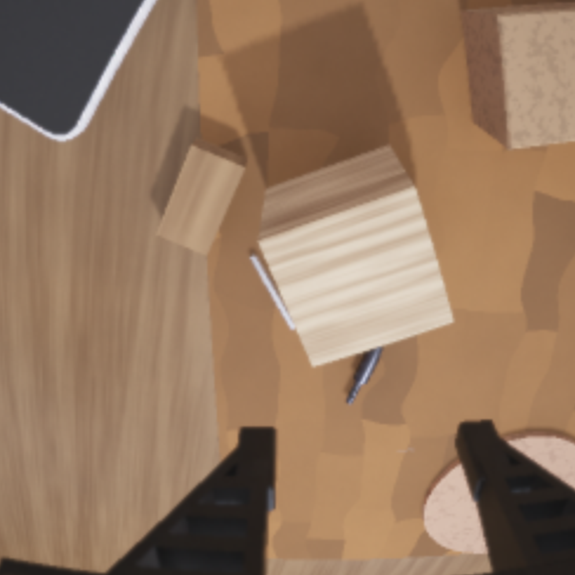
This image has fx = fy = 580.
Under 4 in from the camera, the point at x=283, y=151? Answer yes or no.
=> No.
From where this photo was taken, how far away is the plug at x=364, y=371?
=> 9.5 in.
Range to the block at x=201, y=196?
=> 7.9 in.
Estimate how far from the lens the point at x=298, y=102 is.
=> 7.7 in.
